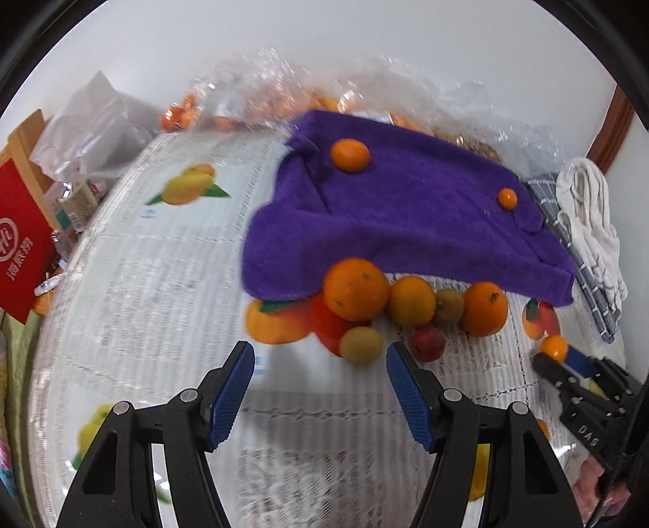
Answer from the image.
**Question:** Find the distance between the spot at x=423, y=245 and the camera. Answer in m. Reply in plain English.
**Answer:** It's roughly 0.165m from the lens.

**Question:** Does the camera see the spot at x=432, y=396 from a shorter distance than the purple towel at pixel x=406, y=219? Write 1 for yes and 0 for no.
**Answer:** 1

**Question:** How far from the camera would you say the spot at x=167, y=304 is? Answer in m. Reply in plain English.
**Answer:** About 0.148m from the camera.

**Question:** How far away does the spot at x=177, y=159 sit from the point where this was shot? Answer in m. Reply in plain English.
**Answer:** Depth: 0.232m.

